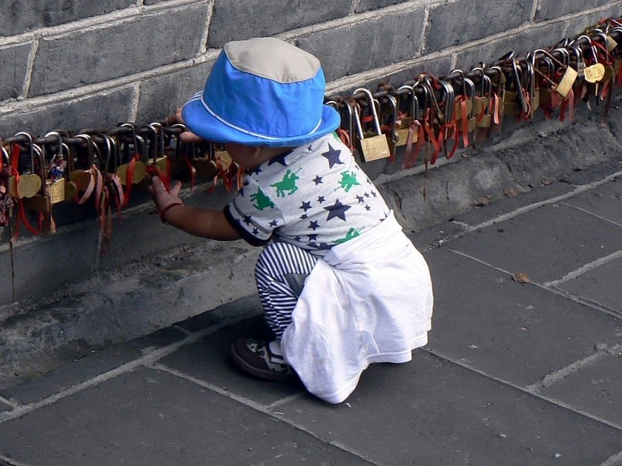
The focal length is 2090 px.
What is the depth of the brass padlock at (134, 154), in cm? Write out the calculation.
Opposite edges: (131, 124), (131, 183)
Actual span ≈ 16.4 cm
Span in the image = 183 − 124 = 59 px
Distance = focal length × actual span ÷ span in the image = 2090 × 16.4 ÷ 59 = 580.9 cm
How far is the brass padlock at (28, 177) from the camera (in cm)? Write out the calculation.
Opposite edges: (25, 132), (25, 198)
Actual span ≈ 16.8 cm
Span in the image = 198 − 132 = 66 px
Distance = focal length × actual span ÷ span in the image = 2090 × 16.8 ÷ 66 = 532.0 cm
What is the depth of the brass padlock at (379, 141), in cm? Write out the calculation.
Opposite edges: (360, 87), (378, 160)
Actual span ≈ 23.9 cm
Span in the image = √((378 − 360)² + (160 − 87)²) = 75 px
Distance = focal length × actual span ÷ span in the image = 2090 × 23.9 ÷ 75 = 666.0 cm
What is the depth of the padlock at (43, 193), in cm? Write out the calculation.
Opposite edges: (37, 146), (29, 209)
Actual span ≈ 16.5 cm
Span in the image = √((37 − 29)² + (209 − 146)²) = 64 px
Distance = focal length × actual span ÷ span in the image = 2090 × 16.5 ÷ 64 = 538.8 cm
